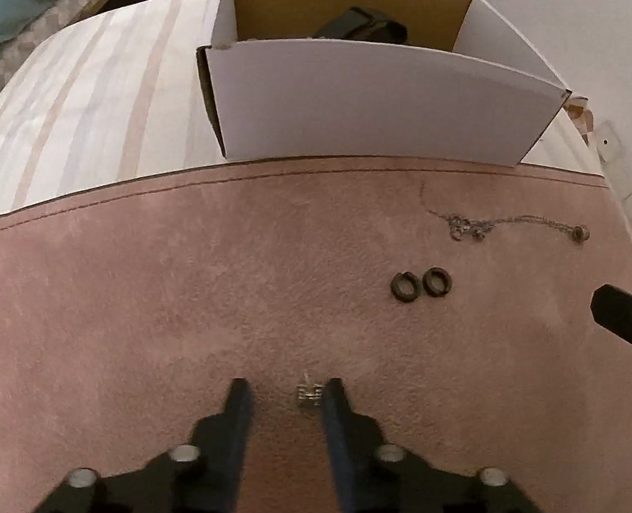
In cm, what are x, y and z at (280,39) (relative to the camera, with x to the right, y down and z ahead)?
(-1.1, -8.2, 11.0)

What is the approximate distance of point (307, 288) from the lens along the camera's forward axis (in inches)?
5.64

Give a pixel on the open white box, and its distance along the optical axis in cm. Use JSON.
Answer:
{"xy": [372, 99], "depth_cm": 14.2}

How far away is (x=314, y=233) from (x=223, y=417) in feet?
0.300

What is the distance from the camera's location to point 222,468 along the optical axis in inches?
2.67

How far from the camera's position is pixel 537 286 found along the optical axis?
0.510ft

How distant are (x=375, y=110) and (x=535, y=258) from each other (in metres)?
0.115

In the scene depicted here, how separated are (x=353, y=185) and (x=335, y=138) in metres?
0.025

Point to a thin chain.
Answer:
(471,226)

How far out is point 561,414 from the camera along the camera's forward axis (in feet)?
0.414

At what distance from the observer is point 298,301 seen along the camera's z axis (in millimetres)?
141

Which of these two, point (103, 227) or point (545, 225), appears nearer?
point (103, 227)

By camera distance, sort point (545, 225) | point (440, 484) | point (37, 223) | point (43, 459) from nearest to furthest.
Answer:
point (440, 484) < point (43, 459) < point (37, 223) < point (545, 225)

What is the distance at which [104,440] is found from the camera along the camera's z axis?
106mm

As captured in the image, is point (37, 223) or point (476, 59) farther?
point (37, 223)

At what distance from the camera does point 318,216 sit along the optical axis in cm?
15.9

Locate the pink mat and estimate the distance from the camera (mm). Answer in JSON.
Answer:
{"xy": [115, 339], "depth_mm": 126}

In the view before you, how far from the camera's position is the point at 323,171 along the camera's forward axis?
172 millimetres

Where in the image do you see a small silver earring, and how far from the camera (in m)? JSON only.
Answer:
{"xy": [308, 397], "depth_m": 0.123}

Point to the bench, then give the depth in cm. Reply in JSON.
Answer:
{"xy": [59, 104], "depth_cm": 19.5}

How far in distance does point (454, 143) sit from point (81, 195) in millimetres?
207

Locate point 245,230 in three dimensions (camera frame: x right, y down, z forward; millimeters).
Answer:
(-32, -12, 153)
